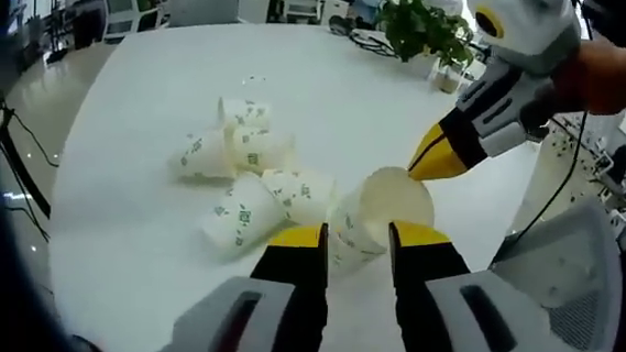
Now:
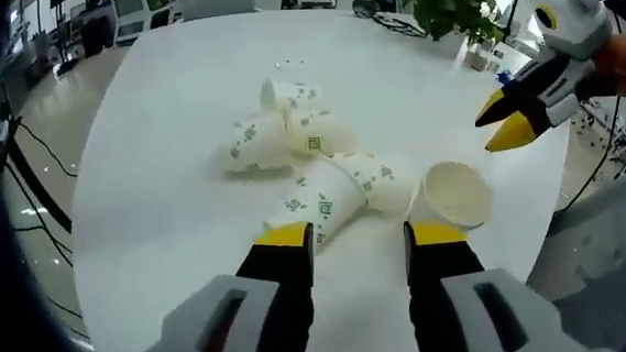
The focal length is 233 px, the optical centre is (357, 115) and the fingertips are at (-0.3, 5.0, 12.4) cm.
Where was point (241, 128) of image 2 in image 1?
[192, 139]
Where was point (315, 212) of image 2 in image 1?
[236, 219]
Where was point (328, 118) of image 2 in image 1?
[267, 136]
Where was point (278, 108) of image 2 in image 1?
[225, 125]
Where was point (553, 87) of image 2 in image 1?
[491, 113]
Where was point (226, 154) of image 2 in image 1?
[177, 161]
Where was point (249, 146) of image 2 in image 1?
[195, 157]
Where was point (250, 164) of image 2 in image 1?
[196, 172]
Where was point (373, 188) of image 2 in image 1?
[292, 204]
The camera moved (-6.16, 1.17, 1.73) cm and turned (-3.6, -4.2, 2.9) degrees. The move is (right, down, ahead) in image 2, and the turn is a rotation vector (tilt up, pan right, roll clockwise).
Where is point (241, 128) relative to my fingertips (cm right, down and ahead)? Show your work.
In image 1: (192, 139)
Lens distortion: too large to triangulate
Depth: about 23.8 cm
Right of the camera: about -13.0 cm
Down from the camera: about 1.4 cm
Offset = (right, down, depth) - fingertips = (-13.0, 1.4, 23.8) - (-0.3, 5.0, 12.4) = (-12.7, -3.6, 11.4) cm
Between the fingers? no
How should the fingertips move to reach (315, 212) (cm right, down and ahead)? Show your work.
In image 1: (236, 219)
Lens distortion: too large to triangulate
Depth: about 18.1 cm
Right of the camera: about -3.5 cm
Down from the camera: about 8.1 cm
Offset = (right, down, depth) - fingertips = (-3.5, 8.1, 18.1) - (-0.3, 5.0, 12.4) = (-3.2, 3.1, 5.7) cm
Between the fingers? no
